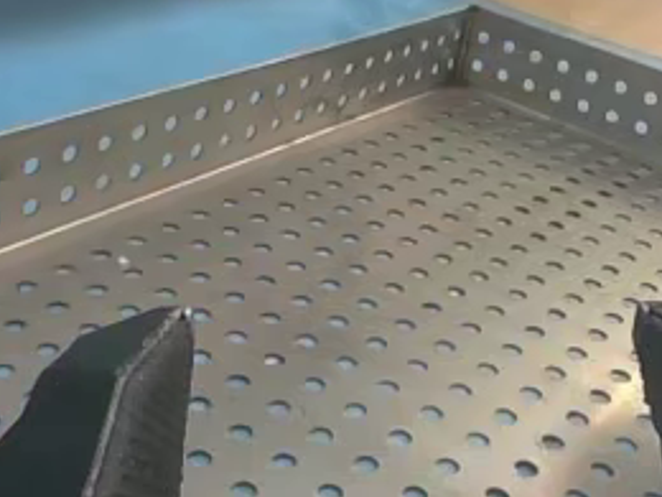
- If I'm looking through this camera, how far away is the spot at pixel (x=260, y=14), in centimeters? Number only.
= 55.7
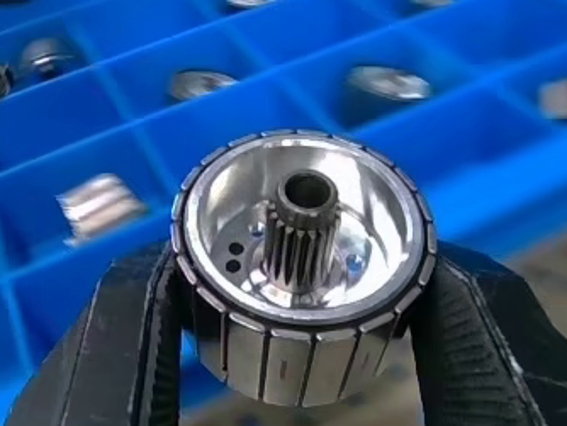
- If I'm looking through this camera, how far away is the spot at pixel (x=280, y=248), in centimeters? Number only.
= 8.7
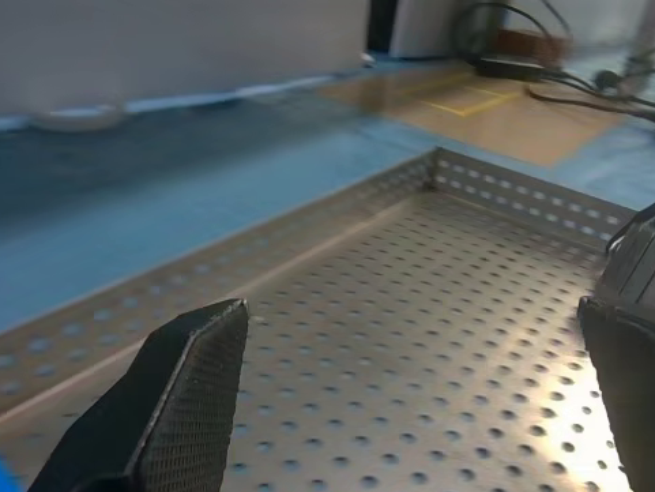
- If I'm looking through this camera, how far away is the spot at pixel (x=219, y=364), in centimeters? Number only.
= 8.9
